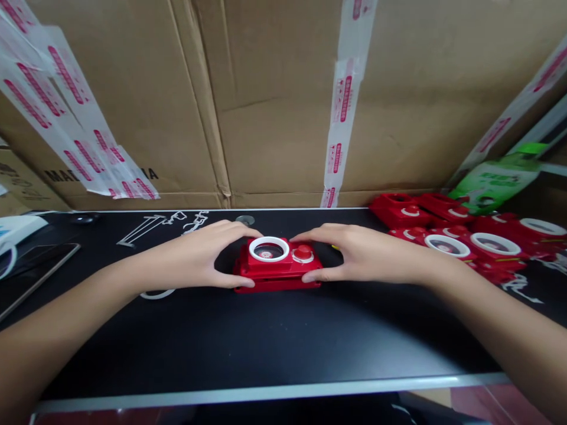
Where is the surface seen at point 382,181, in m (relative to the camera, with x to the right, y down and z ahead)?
(0.239, -0.100, 0.470)

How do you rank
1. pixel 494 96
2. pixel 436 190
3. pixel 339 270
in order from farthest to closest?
pixel 436 190
pixel 494 96
pixel 339 270

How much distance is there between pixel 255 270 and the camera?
23.1 centimetres

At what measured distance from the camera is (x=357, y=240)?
221 mm

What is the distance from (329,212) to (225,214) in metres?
0.284

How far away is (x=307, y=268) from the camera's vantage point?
9.85 inches

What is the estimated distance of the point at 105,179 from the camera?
37.7 centimetres

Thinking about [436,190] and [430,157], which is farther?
[436,190]

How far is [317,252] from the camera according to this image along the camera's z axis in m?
0.296

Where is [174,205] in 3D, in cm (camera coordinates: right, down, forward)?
(-28.1, -2.3, 45.5)

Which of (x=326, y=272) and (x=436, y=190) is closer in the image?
(x=326, y=272)

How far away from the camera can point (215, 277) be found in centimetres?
20.6

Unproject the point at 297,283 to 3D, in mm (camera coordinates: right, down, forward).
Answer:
(19, 137, 271)

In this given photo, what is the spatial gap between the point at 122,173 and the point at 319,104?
436mm

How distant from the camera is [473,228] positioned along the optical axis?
0.445 meters

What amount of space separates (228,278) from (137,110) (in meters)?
0.398

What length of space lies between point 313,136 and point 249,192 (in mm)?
212

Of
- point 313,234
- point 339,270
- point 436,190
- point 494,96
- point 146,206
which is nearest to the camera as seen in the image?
point 339,270

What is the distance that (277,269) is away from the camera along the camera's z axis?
0.779ft

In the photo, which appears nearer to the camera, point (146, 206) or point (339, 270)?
point (339, 270)

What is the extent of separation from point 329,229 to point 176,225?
0.332 meters

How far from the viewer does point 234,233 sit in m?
0.232

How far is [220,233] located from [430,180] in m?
0.528
